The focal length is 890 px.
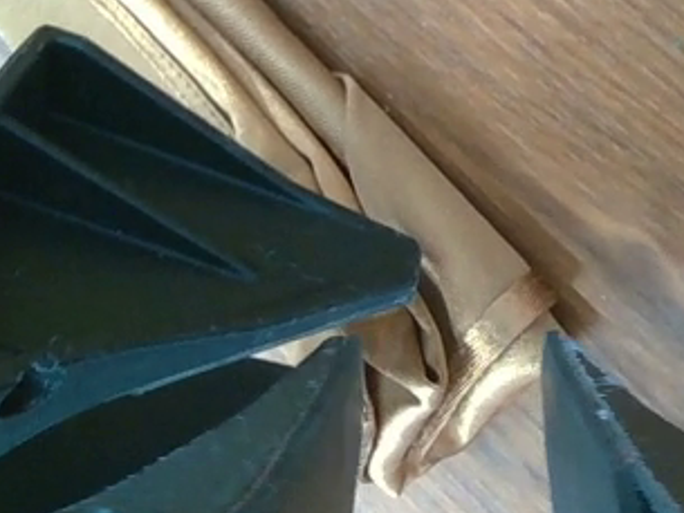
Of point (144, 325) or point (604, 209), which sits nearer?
point (144, 325)

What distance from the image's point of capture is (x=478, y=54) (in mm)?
170

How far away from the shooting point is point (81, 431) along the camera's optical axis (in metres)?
0.193

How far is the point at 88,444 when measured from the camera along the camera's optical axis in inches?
7.59

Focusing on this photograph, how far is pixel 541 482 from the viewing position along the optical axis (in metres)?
0.226

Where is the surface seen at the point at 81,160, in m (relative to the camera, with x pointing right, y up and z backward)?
(-0.044, 0.017, -0.159)

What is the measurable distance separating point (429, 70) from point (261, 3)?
5.2cm

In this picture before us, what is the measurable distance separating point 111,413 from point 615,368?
4.29 inches

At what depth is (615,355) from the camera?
7.16 inches

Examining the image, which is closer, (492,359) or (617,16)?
(617,16)

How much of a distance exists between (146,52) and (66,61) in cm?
7.7

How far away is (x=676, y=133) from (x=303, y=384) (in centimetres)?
7.7

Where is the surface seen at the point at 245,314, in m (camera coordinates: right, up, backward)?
(-0.016, -0.010, -0.152)

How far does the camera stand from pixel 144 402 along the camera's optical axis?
0.661 feet

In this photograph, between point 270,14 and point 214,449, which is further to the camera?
point 270,14

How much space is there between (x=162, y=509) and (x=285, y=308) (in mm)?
79

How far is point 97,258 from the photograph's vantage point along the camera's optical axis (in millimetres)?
151

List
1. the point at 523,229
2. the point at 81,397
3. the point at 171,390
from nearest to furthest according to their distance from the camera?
the point at 81,397
the point at 523,229
the point at 171,390

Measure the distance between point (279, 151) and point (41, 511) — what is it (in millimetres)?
91

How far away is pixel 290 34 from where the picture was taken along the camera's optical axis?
8.27 inches

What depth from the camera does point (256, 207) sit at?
168 mm

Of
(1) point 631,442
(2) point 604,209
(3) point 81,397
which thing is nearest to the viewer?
(1) point 631,442

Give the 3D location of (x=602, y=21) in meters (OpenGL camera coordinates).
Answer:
(0.044, 0.040, -0.145)
